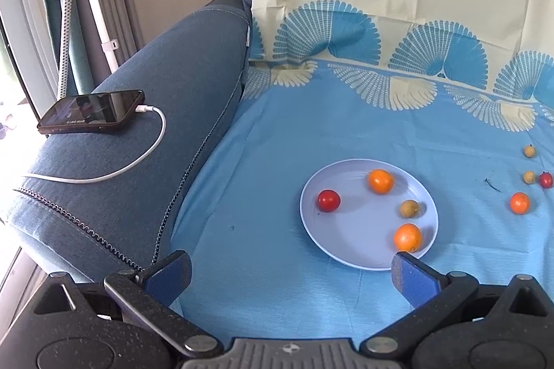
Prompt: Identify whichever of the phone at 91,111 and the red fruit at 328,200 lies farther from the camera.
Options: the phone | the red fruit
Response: the red fruit

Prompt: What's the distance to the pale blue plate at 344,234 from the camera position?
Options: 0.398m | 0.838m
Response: 0.398m

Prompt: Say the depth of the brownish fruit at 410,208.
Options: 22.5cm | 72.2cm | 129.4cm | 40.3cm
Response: 40.3cm

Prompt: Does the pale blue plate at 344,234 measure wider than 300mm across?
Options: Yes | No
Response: No

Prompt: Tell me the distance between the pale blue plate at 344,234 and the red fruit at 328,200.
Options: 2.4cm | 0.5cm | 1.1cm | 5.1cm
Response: 5.1cm

